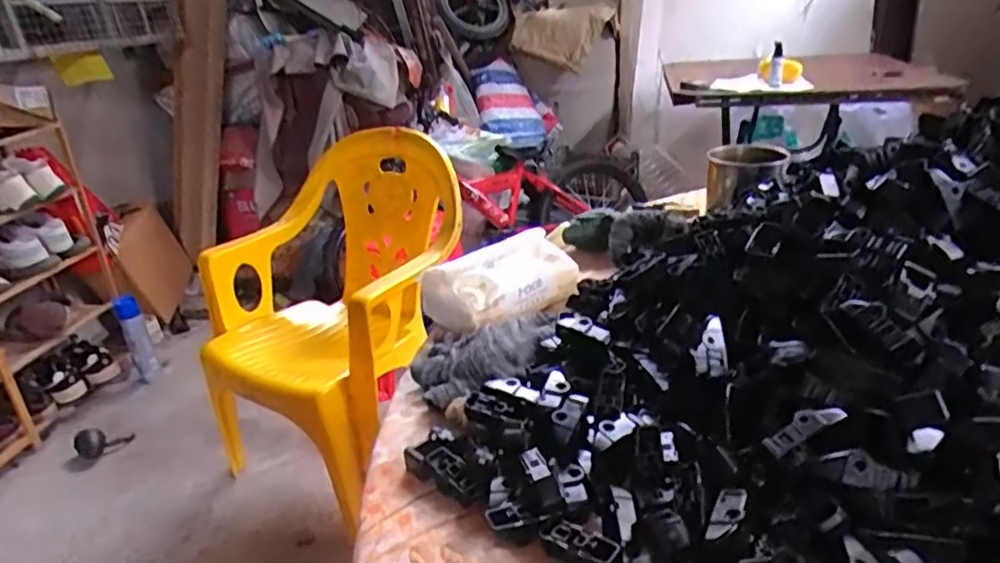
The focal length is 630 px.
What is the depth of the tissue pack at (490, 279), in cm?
63.4
